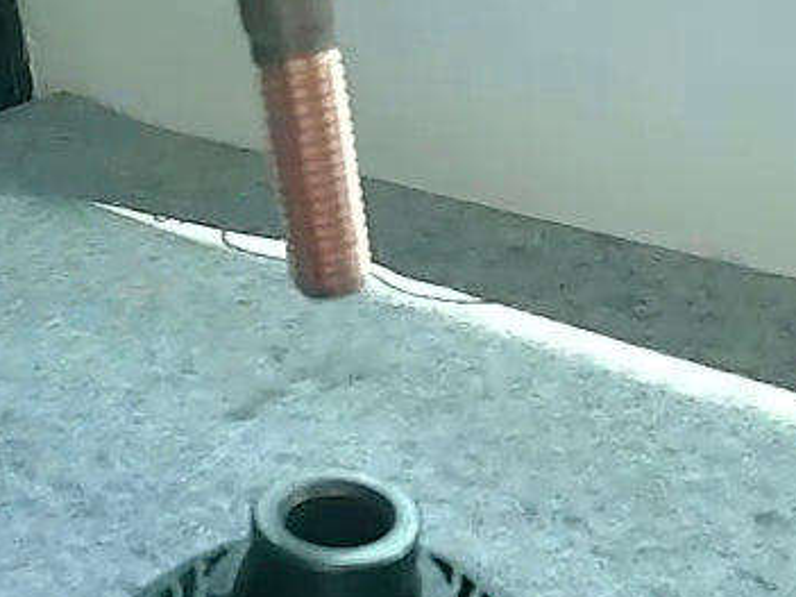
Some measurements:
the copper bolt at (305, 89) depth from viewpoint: 4.1 in
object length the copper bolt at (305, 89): 1.0 in
